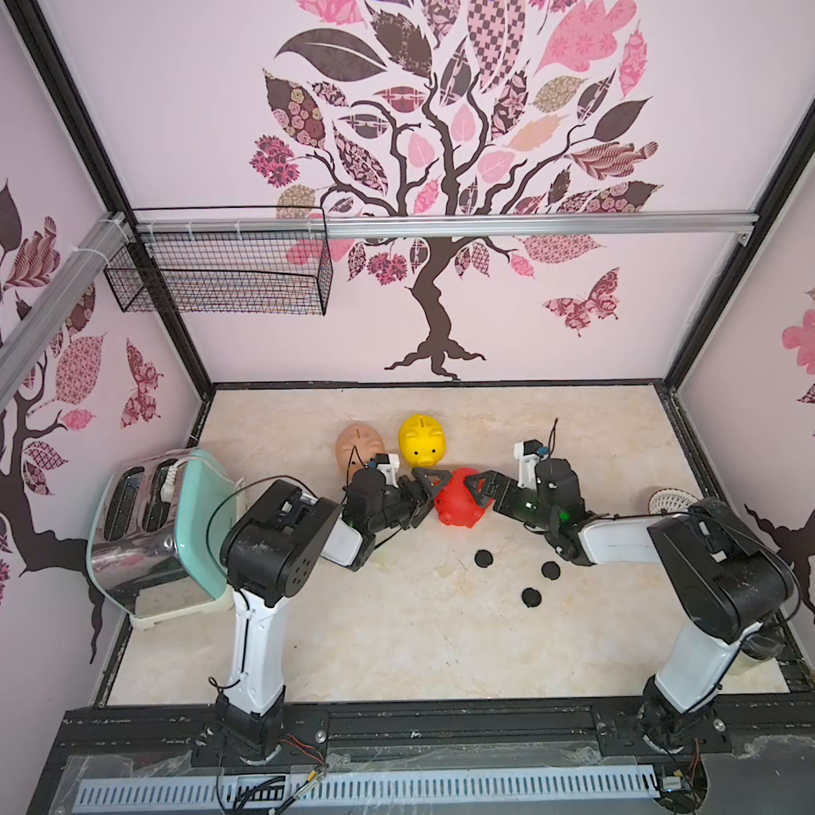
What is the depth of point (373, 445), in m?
0.99
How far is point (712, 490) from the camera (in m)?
1.09
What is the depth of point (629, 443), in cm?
111.9
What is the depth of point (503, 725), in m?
0.77
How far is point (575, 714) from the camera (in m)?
0.78
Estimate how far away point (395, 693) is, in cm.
79.5
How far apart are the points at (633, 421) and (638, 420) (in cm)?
1.1
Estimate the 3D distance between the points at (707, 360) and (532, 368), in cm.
40.5
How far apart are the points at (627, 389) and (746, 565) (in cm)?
79.8
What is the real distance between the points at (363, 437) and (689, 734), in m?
0.72
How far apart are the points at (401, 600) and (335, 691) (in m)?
0.18
